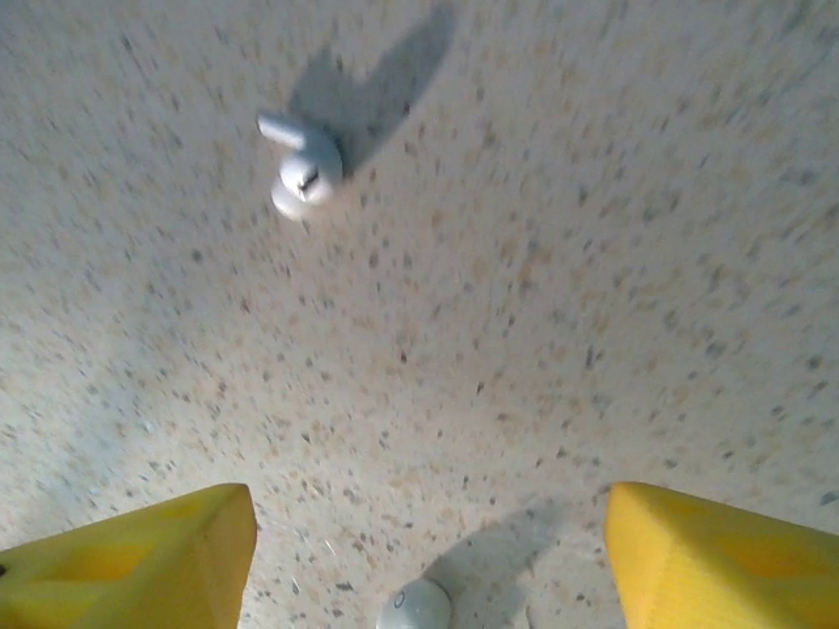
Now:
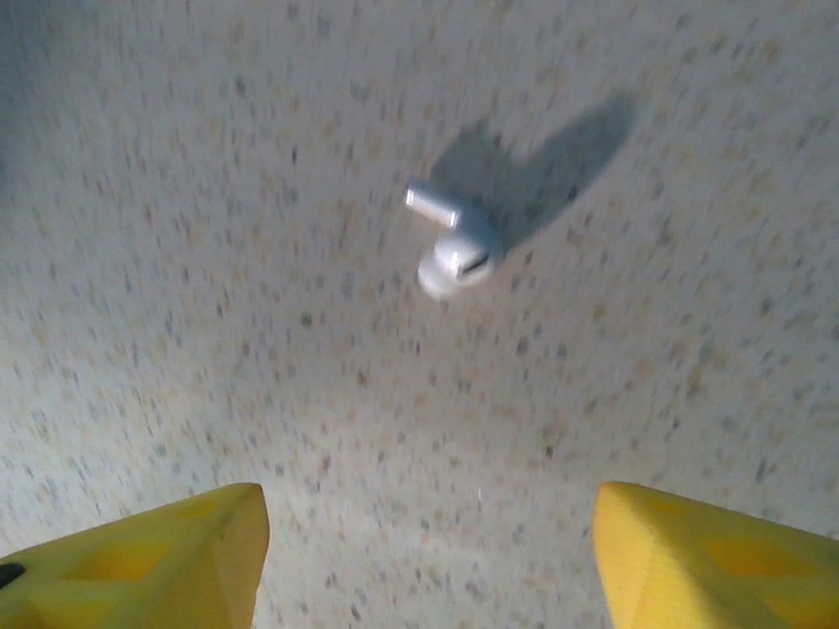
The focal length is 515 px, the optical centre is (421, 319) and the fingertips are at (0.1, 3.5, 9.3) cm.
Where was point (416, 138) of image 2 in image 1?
[272, 72]
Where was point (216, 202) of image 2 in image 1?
[117, 156]
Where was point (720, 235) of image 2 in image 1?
[537, 130]
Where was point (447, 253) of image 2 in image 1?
[288, 174]
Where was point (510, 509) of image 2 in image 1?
[375, 416]
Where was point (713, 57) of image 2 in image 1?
out of view
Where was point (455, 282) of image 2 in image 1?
[303, 202]
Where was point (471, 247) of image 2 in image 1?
[304, 165]
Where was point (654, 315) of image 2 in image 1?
[485, 215]
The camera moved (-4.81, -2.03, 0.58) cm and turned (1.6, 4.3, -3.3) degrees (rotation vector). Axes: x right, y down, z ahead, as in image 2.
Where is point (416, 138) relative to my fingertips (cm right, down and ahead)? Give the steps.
Same point in image 1: (272, 72)
Lens distortion: small
Without the rotation = (272, 72) rotated by (-1.6, -4.3, 3.3) degrees = (246, 75)
Parallax in x = 246 − 416 = -170 px
Pixels from centre = 246 − 421 = -175 px
Depth = (focal length × move right − pixels from centre × move ahead) ÷ parallax = (515 × (-4.81) − (-175) × 0.58) ÷ (-170) = (-2477.15 − (-101.5)) ÷ (-170) = -2375.65 ÷ (-170) = 14.0 cm
Right of the camera = (x − centre x) × depth ÷ focal length = (416 − 421) × 14.0 ÷ 515 = -0.1 cm
Down from the camera = (y − centre y) × depth ÷ focal length = (138 − 319) × 14.0 ÷ 515 = -4.9 cm
From the fingertips = (right, down, depth) − fingertips = (-0.1, -4.9, 14.0) − (0.1, 3.5, 9.3) = (-0.2, -8.4, 4.7) cm
Between the fingers? no
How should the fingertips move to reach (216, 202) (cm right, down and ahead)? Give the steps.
Same point in image 1: (117, 156)
Lens distortion: small
Without the rotation = (117, 156) rotated by (-1.6, -4.3, 3.3) degrees = (76, 145)
Parallax in x = 76 − 216 = -140 px
Pixels from centre = 76 − 421 = -345 px
Depth = (focal length × move right − pixels from centre × move ahead) ÷ parallax = (515 × (-4.81) − (-345) × 0.58) ÷ (-140) = (-2477.15 − (-200.1)) ÷ (-140) = -2277.05 ÷ (-140) = 16.3 cm
Right of the camera = (x − centre x) × depth ÷ focal length = (216 − 421) × 16.3 ÷ 515 = -6.5 cm
Down from the camera = (y − centre y) × depth ÷ focal length = (202 − 319) × 16.3 ÷ 515 = -3.7 cm
From the fingertips = (right, down, depth) − fingertips = (-6.5, -3.7, 16.3) − (0.1, 3.5, 9.3) = (-6.6, -7.2, 7.0) cm
Between the fingers? no
